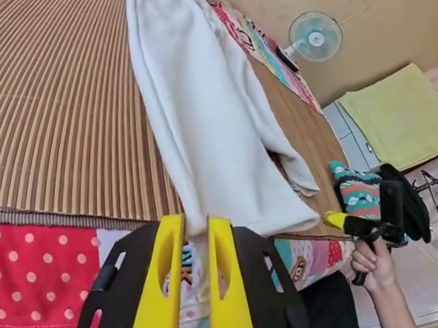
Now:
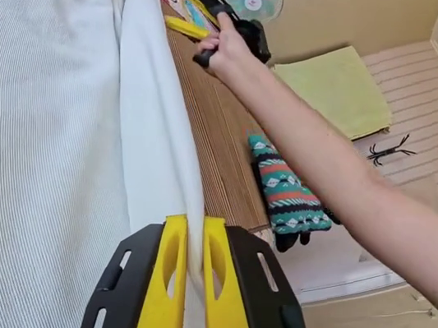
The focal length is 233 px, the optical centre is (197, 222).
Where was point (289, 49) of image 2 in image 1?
[357, 76]
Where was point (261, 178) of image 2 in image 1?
[343, 198]
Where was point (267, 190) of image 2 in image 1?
[348, 208]
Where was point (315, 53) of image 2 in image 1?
[381, 76]
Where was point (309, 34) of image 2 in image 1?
[372, 59]
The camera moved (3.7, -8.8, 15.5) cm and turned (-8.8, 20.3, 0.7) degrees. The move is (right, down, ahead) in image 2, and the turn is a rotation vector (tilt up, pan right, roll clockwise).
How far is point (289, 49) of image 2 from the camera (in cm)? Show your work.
Match in image 1: (357, 76)
Lens distortion: too large to triangulate
Depth ≈ 178.5 cm
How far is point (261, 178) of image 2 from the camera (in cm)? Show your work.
Match in image 1: (343, 198)
Lens distortion: too large to triangulate
Depth ≈ 86.3 cm
